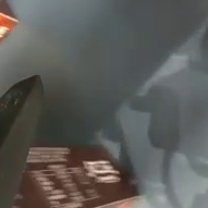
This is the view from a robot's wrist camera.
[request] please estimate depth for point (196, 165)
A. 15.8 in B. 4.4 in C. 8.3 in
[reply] C. 8.3 in
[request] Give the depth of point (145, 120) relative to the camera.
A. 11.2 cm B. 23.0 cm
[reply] B. 23.0 cm
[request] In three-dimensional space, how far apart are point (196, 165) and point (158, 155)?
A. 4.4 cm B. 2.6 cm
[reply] B. 2.6 cm
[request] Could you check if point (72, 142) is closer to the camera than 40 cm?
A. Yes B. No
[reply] A. Yes
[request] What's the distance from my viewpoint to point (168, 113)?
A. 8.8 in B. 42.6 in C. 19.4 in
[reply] A. 8.8 in
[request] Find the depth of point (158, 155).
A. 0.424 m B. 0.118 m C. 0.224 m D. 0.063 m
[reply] C. 0.224 m
